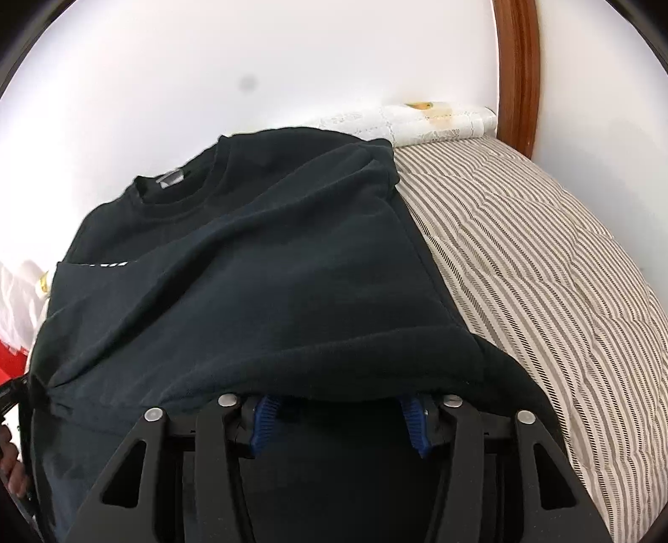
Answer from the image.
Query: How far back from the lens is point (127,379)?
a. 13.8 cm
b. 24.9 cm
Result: a
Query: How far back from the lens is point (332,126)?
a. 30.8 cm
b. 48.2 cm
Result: a
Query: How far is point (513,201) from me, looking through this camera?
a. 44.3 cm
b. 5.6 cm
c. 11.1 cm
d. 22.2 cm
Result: d
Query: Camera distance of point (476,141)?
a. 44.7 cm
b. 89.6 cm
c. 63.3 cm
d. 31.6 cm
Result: d
